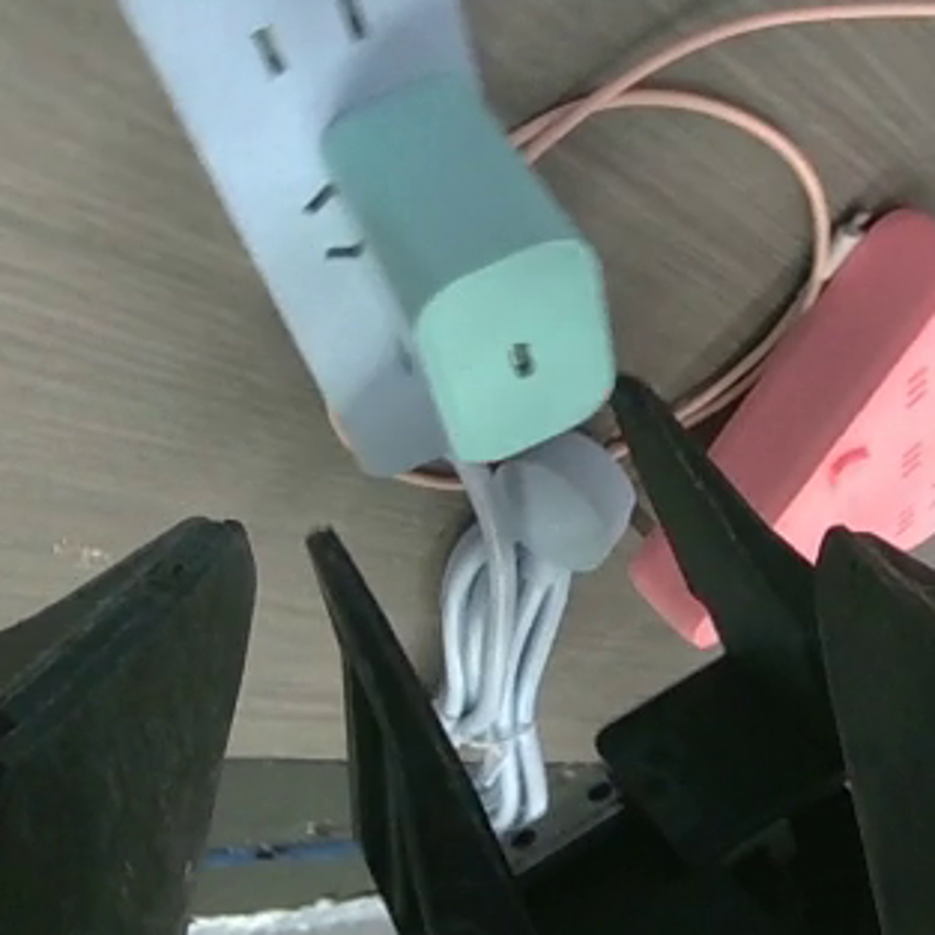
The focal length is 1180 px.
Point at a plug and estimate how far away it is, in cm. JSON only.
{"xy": [491, 276], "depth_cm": 15.4}
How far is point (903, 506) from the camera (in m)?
0.38
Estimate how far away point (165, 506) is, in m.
0.27
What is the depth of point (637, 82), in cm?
24.0
